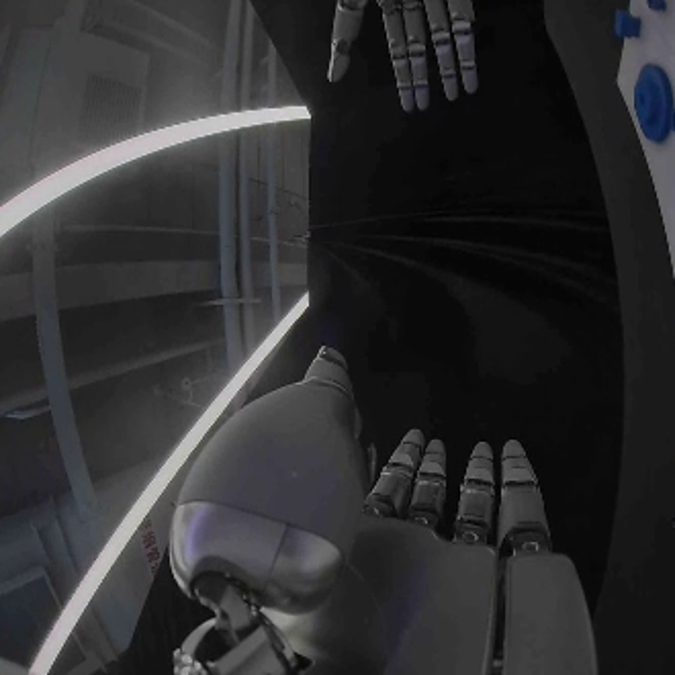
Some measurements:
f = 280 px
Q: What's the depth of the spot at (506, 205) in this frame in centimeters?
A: 90 cm
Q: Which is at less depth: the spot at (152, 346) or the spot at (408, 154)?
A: the spot at (408, 154)
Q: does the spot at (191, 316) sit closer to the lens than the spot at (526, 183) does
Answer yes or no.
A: no
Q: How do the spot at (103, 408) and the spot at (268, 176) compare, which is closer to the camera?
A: the spot at (103, 408)
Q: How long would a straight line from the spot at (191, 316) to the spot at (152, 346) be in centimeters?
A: 38 cm
